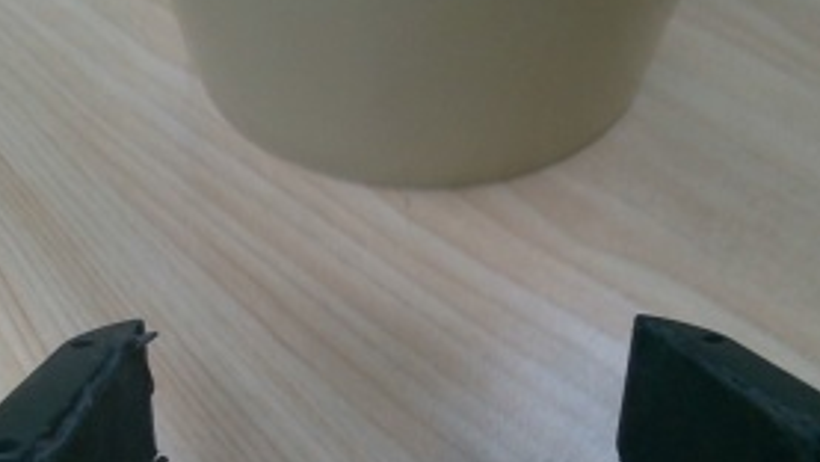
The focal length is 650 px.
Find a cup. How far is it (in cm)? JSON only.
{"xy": [407, 66], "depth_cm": 13.1}
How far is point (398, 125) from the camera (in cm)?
14.5
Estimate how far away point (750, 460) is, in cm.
6.9
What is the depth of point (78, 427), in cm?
6.8
